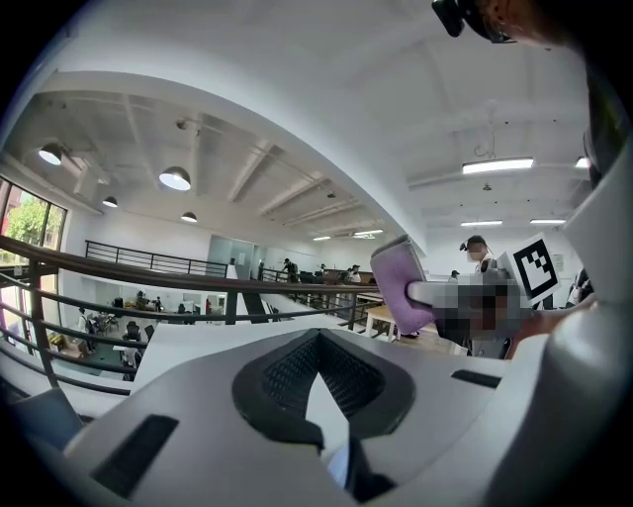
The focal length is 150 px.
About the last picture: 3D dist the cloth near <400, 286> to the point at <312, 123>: 5.6 ft
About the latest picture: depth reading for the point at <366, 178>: 6.0 ft
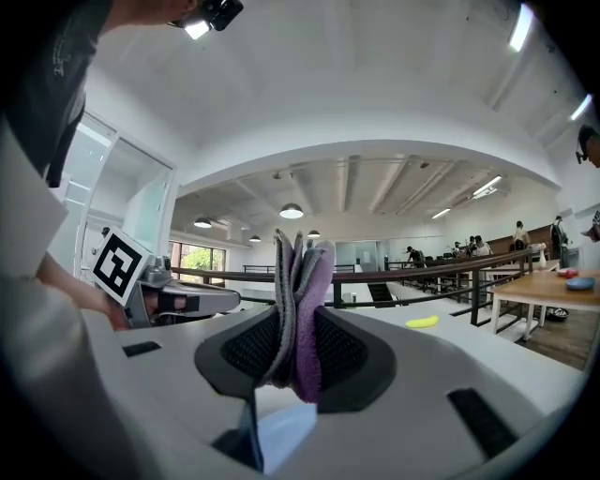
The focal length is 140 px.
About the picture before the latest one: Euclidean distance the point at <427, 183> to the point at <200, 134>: 18.0 ft
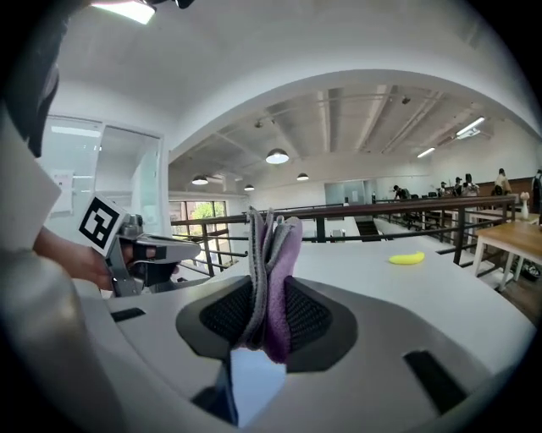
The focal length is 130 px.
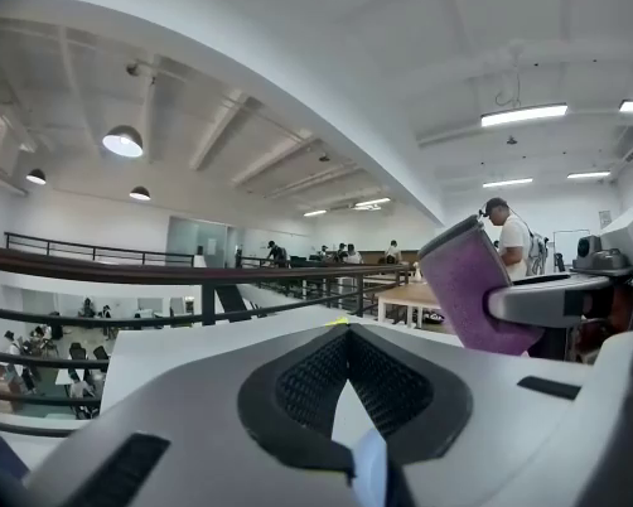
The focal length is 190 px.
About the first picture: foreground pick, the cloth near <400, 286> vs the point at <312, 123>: the cloth near <400, 286>
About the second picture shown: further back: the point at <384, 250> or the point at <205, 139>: the point at <384, 250>
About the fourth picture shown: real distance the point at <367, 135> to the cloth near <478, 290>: 7.2 ft
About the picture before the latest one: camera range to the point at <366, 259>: 1.6 ft
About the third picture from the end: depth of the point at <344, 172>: 12.9 ft
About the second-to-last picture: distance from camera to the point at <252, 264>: 0.3 ft
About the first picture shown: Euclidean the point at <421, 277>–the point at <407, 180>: 13.8 ft
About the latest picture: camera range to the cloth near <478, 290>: 0.4 ft
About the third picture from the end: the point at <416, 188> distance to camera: 13.4 ft
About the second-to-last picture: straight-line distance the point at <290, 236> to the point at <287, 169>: 22.7 ft
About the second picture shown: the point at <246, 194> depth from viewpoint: 15.7 ft
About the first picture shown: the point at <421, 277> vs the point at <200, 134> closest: the point at <421, 277>
